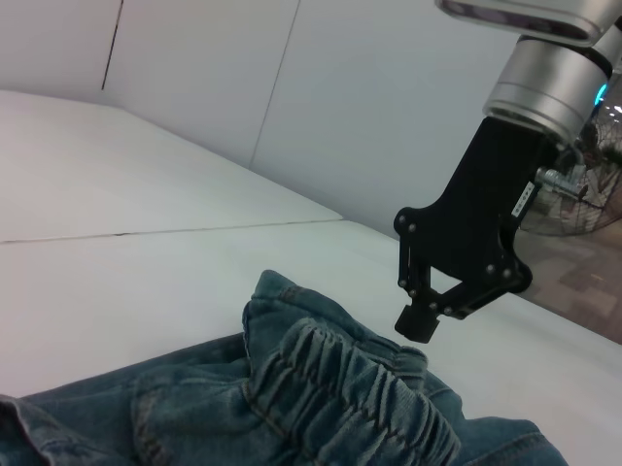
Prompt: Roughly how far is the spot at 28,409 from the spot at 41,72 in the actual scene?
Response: ~98.9 cm

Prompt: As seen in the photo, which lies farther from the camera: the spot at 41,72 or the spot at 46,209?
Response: The spot at 41,72, I'd say.

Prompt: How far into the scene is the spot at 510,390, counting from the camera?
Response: Roughly 52.1 cm from the viewpoint.

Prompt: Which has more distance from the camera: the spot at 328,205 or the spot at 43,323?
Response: The spot at 328,205, it's more distant.

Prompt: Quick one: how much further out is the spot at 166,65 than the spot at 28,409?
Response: The spot at 166,65 sits 91.2 cm further back.

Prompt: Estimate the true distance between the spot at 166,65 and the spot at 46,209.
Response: Just about 68.6 cm.

